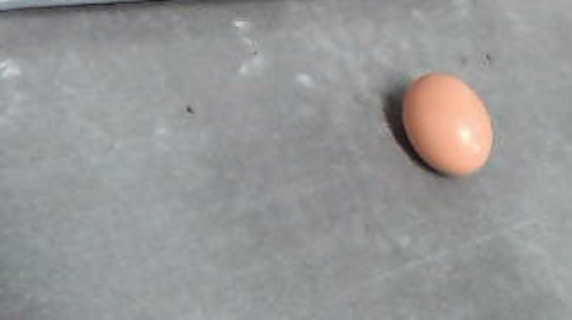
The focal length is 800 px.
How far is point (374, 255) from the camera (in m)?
0.396
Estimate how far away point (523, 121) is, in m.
0.506
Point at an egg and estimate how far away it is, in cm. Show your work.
Position in the image: (450, 124)
Endpoints: (423, 77), (470, 172)
Apparent span = √((470 - 423)² + (172 - 77)²) = 106 px
True span ≈ 5.8 cm
Distance = focal length · true span / apparent span = 800 · 5.8 / 106 = 43.8 cm
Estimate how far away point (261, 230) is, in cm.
37.3
